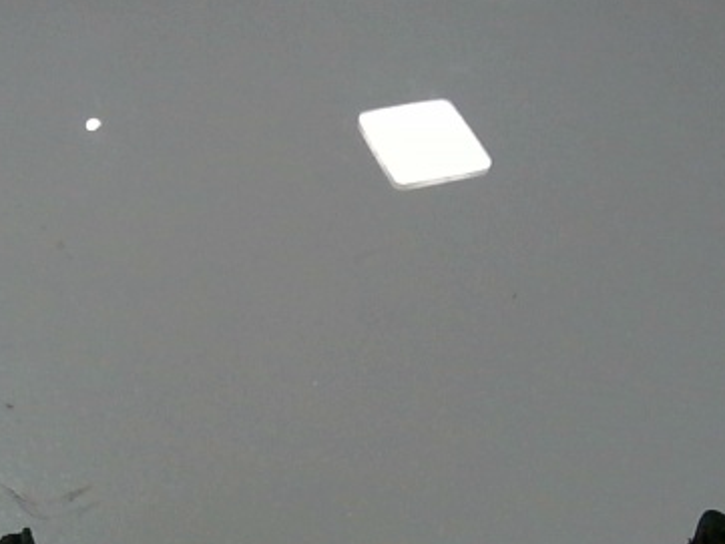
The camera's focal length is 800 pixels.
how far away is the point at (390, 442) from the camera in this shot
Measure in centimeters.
The depth is 33.3 centimeters.
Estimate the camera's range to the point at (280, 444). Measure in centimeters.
I'd estimate 32.4 centimeters.
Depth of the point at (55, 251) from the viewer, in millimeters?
It's about 386 millimeters away.
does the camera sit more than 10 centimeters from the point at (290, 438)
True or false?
True.
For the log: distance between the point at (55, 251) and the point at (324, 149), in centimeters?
It comes to 16.5 centimeters.
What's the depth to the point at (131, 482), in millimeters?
I'd say 302 millimeters.
